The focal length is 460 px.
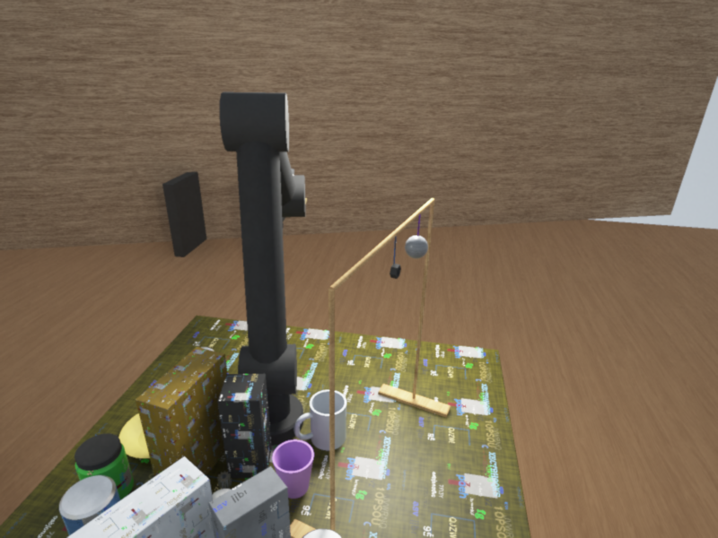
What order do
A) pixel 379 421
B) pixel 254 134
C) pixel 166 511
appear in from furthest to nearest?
pixel 379 421 → pixel 254 134 → pixel 166 511

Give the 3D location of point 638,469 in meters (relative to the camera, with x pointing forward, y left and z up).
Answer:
(2.004, -1.222, -0.877)

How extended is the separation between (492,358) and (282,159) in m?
0.727

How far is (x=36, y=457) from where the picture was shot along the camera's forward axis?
6.530ft

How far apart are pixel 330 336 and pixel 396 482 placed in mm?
443

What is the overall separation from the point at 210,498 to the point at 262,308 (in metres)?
0.322

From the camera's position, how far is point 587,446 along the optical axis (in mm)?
2116

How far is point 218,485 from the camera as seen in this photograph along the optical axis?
82.1cm

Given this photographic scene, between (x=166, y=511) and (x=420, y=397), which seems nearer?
(x=166, y=511)

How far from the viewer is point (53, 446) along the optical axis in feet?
6.708

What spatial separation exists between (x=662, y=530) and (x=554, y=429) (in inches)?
21.86

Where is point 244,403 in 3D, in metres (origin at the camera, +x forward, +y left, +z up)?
(0.759, 0.190, -0.222)

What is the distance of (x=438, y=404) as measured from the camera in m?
1.004

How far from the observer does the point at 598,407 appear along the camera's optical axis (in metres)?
2.346

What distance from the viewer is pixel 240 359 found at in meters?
0.858

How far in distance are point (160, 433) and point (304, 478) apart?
9.82 inches

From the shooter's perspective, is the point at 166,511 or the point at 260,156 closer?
the point at 166,511

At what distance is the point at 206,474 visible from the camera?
2.763 feet

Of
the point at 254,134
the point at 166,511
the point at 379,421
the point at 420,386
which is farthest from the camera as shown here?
the point at 420,386

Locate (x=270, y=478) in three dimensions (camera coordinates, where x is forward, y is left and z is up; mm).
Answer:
(625, 121, -286)

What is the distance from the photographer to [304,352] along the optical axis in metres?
1.182

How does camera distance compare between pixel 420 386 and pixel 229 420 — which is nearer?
pixel 229 420

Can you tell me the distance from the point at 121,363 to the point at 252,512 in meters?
2.339
